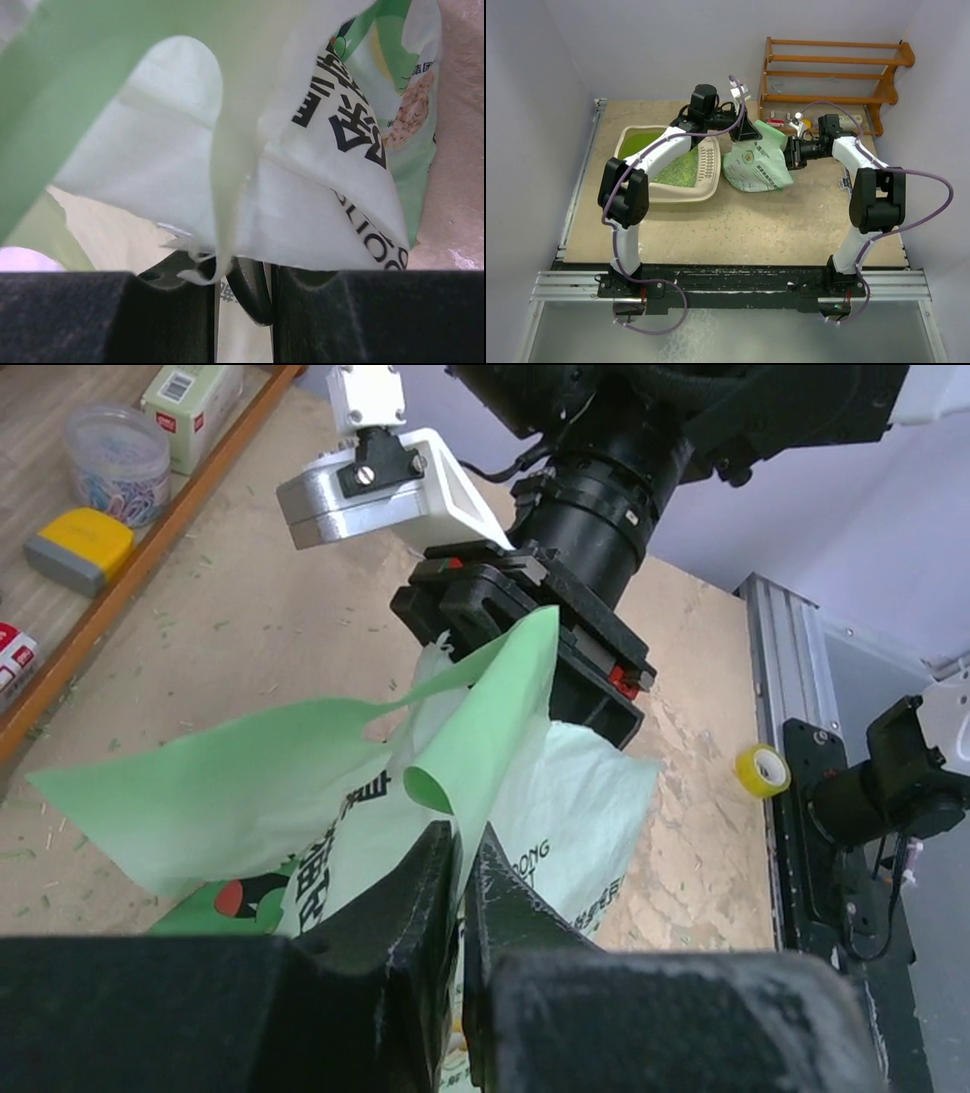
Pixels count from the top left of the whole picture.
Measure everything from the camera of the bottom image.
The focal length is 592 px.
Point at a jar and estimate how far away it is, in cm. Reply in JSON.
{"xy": [119, 459], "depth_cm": 37.9}
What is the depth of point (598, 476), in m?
0.234
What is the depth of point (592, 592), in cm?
22.2
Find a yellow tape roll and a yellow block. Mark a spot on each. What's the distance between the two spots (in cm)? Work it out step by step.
Yellow tape roll: at (760, 769), depth ~ 52.3 cm
Yellow block: at (75, 540), depth ~ 36.9 cm
Offset in the image plane ~ 52.5 cm
Depth offset = 52.3 - 36.9 = 15.4 cm
Straight-line distance = sqrt(offset in the image plane**2 + depth offset**2) = sqrt(52.5**2 + 15.4**2) = 54.7 cm
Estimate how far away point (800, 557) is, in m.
0.661
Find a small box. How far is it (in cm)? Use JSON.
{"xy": [190, 399], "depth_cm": 41.7}
